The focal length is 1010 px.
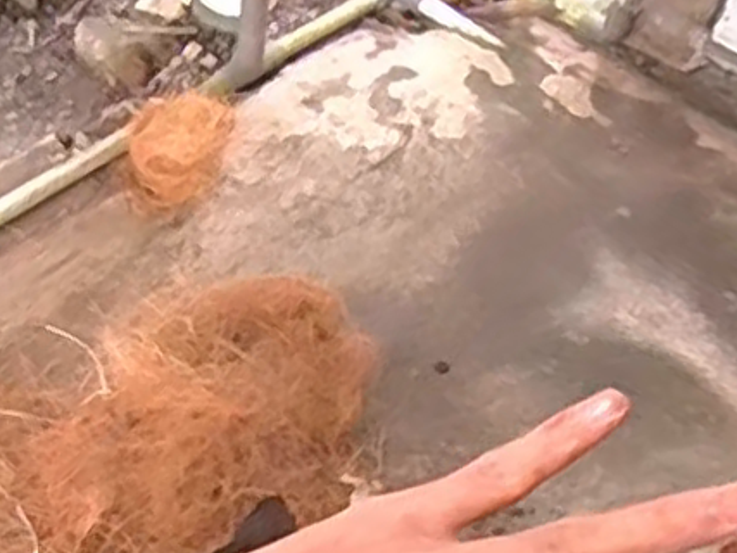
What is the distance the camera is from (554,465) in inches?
10.77

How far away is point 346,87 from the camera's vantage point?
1.16m

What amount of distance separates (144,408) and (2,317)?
0.22 metres

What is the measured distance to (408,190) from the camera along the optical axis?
1.05 meters

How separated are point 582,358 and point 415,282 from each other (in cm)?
16.6

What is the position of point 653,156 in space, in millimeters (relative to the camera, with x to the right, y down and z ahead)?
(297, -125, 1126)

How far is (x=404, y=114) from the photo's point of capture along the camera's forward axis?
112.8cm

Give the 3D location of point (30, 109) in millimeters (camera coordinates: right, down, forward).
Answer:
(-364, -180, 1062)

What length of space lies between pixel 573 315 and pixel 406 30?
45.8 centimetres

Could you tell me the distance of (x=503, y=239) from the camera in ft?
3.36

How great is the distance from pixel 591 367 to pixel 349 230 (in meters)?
0.26

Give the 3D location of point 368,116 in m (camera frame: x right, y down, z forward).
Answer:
(-0.002, -0.173, 1.117)

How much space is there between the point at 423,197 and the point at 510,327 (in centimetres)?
17.4

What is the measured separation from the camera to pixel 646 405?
91.4 cm

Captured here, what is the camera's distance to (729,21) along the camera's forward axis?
3.852 feet

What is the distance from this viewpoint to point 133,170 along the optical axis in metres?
0.97

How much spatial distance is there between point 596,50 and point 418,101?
0.825 feet

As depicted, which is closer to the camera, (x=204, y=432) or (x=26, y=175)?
(x=204, y=432)

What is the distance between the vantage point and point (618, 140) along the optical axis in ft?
3.73
